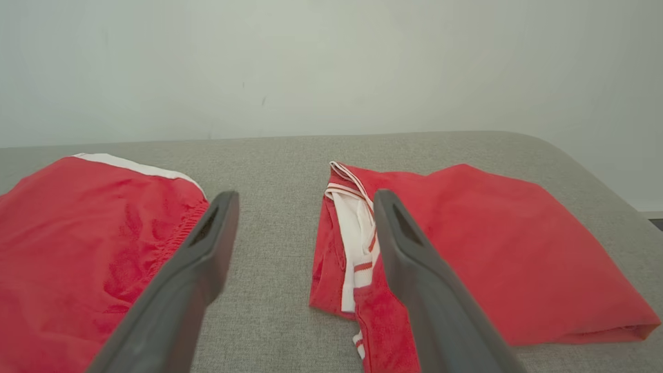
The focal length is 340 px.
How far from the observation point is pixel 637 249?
0.29 metres

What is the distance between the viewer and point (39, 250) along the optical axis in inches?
10.42

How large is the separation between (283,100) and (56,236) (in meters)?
0.41

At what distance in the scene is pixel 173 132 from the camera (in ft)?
2.10

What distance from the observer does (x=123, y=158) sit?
38.9 centimetres

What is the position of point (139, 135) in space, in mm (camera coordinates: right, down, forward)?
(-378, -100, 644)

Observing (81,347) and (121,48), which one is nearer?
(81,347)

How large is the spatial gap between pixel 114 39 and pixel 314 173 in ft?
1.50

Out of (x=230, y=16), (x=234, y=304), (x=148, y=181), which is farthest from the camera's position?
(x=230, y=16)

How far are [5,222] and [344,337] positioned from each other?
0.32 m

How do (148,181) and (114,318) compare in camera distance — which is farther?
(148,181)

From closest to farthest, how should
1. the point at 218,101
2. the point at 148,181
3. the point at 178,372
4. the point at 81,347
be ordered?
the point at 178,372 → the point at 81,347 → the point at 148,181 → the point at 218,101

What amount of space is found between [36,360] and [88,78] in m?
0.56

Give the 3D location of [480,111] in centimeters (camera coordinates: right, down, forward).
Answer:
(27.2, -13.8, 62.7)

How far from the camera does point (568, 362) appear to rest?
21.0cm

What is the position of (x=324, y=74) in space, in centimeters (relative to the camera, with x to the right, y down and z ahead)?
(-1.3, -19.6, 58.3)

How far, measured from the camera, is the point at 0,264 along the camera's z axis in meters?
0.26

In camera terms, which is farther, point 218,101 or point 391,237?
point 218,101

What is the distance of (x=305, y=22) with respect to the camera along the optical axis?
1.753ft

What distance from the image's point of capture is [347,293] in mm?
229

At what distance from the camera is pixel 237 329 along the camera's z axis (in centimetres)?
22.6

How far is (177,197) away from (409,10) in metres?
0.46

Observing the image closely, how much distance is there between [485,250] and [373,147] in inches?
8.52
